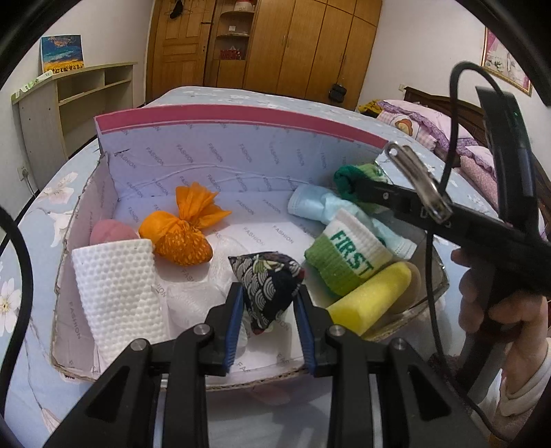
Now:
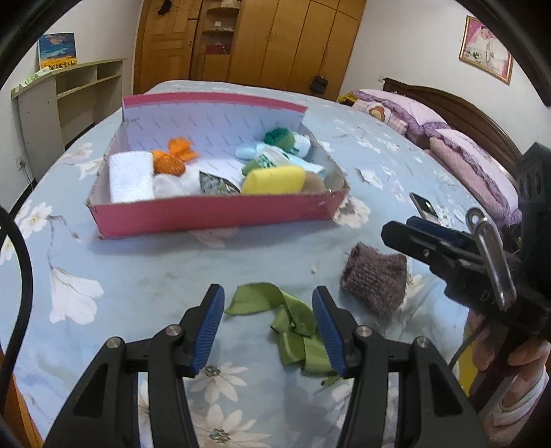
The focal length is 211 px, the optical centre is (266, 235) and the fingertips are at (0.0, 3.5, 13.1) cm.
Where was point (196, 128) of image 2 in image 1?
[222, 165]
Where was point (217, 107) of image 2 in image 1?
[259, 133]
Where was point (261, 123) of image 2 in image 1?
[323, 160]
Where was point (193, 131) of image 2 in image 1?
[217, 169]
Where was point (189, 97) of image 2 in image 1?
[210, 114]
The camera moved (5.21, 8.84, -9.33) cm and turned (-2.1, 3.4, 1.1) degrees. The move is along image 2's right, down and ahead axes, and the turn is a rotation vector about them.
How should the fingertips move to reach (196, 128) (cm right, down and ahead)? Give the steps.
Match in image 1: (222, 165)
Lens distortion: too large to triangulate
Depth ≈ 26.9 cm
Right of the camera ≈ -10.3 cm
Down from the camera ≈ -15.6 cm
From the fingertips = (right, down, depth) - fingertips = (-10.3, -15.6, 26.9) - (0.0, 3.5, 13.1) = (-10.3, -19.1, 13.8) cm
Would closing now pinch that exact spot? no
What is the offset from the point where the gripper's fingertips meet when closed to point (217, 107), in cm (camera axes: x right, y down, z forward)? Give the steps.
Match in image 1: (259, 133)
Lens distortion: too large to triangulate
Depth ≈ 25.1 cm
Right of the camera ≈ -7.0 cm
Down from the camera ≈ -17.9 cm
From the fingertips = (right, down, depth) - fingertips = (-7.0, -17.9, 25.1) - (0.0, 3.5, 13.1) = (-7.0, -21.4, 12.0) cm
Would closing now pinch that exact spot? no
